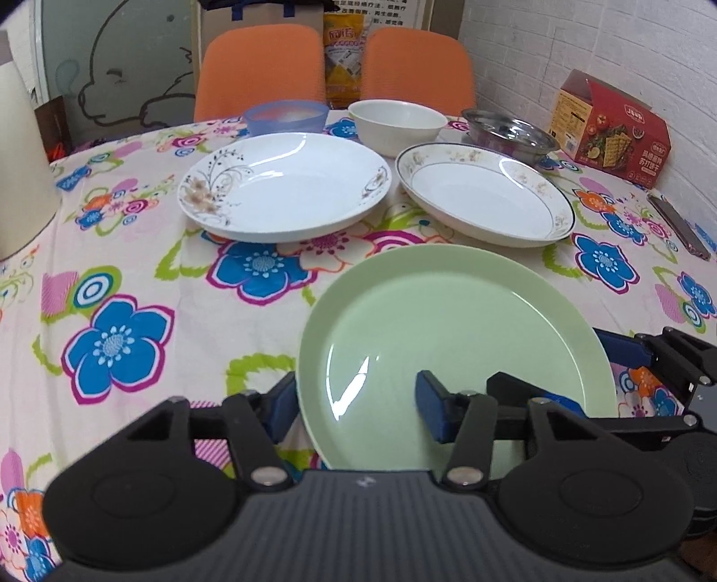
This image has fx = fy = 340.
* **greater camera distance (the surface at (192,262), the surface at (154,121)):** the surface at (154,121)
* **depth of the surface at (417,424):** 6.0 inches
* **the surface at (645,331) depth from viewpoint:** 8.2 inches
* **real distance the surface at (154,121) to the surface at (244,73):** 30.0 inches
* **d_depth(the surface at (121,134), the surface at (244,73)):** 14.7 inches
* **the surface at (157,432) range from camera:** 2.9 inches
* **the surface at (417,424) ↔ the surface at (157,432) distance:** 4.6 inches
